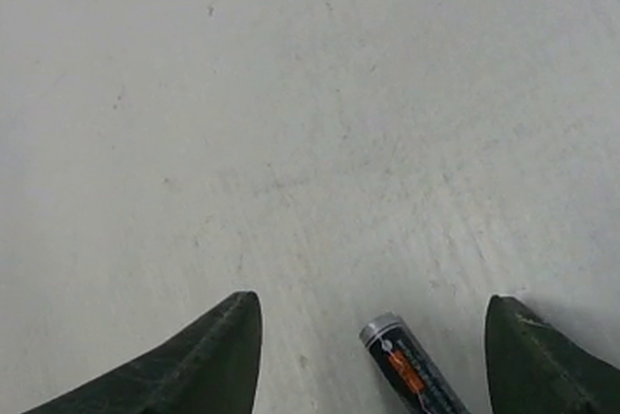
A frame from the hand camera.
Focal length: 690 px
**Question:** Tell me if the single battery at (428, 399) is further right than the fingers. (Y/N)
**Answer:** Y

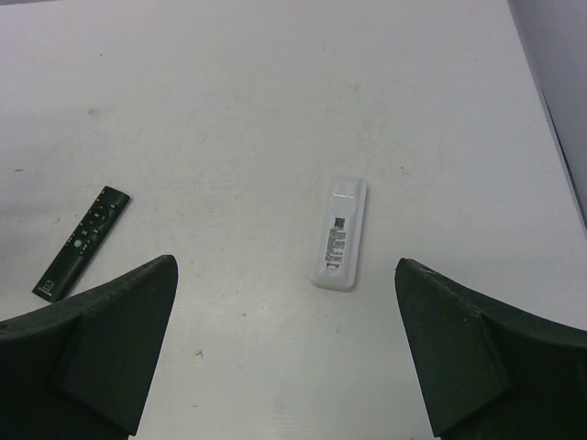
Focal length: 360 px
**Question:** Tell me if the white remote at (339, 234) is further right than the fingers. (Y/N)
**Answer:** Y

